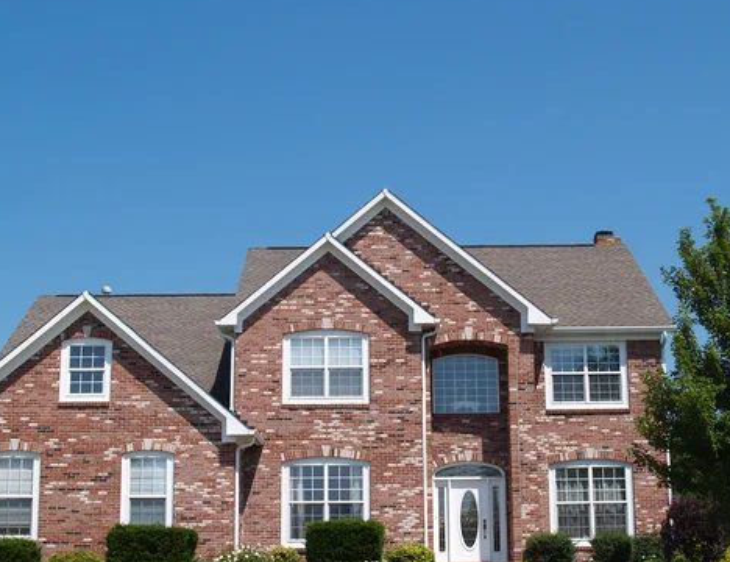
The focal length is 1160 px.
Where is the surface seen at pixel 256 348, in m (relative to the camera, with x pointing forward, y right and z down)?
(28.54, -2.68, 1.68)

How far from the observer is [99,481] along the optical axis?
26772 millimetres

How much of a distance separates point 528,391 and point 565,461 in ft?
6.58

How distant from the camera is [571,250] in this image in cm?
3468

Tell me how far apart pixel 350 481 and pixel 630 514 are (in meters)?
7.12

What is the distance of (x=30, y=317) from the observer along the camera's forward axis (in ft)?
110

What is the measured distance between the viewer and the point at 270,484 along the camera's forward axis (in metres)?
27.8

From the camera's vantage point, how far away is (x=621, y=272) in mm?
33026

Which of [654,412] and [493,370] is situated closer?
[654,412]

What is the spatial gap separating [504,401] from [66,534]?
36.8 feet

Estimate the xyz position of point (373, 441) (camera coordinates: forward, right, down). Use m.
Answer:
(28.14, 0.21, 3.89)

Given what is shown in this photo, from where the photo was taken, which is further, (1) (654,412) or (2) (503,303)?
(2) (503,303)

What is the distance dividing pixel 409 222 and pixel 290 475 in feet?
24.0

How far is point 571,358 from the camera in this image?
98.3 ft

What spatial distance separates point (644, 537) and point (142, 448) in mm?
12299

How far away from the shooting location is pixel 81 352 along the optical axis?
27.6 m

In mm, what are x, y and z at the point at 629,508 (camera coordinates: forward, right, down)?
(28991, 6611, 5677)

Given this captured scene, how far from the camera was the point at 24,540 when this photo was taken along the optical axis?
2537cm

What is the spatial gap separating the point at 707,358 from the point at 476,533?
8.34 metres

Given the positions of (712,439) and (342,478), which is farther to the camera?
(342,478)

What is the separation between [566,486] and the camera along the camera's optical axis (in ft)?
95.6
